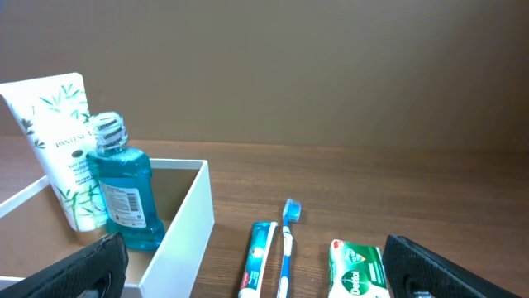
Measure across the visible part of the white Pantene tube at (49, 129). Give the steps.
Real span ≈ 17.5 cm
Opposite edges: (39, 78), (70, 225)
Span in the image = sqrt((70 - 39)^2 + (225 - 78)^2) = 150 px
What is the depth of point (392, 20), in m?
0.493
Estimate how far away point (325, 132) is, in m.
0.611
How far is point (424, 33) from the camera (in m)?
0.497
